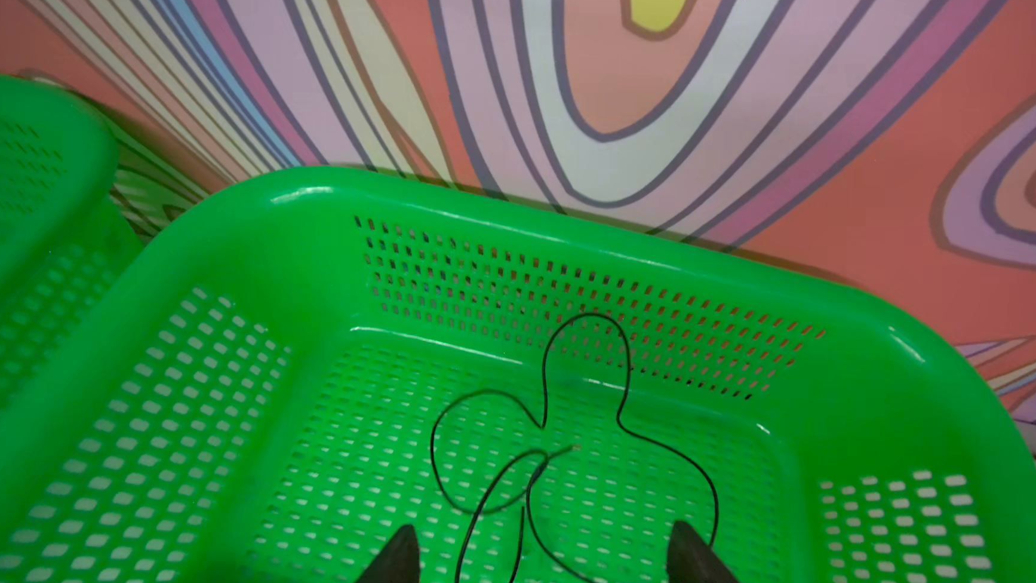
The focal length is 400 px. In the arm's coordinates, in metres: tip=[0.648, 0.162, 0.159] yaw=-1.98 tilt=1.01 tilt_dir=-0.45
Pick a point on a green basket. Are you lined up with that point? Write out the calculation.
Green basket: pixel (220, 472)
Going straight down, the gripper lands at: (514, 560)
Offset right in the image ≈ -0.148 m
Offset up in the image ≈ 0.035 m
Image right, in the arm's axes = (cos(yaw), sin(yaw)) = (cos(-1.98), sin(-1.98)) = (-0.398, -0.917)
Image up, in the arm's axes = (-sin(yaw), cos(yaw)) = (0.917, -0.398)
Move = offset right × image right + offset up × image up = -0.148 × (-0.398, -0.917) + 0.035 × (0.917, -0.398) = (0.091, 0.122) m
New position = tip + move = (0.648, 0.162) + (0.091, 0.122) = (0.739, 0.284) m
Distance to move = √(0.091² + 0.122²) = 0.152 m
Lined up (within 0.02 m)? 0.152 ≥ 0.02, so no
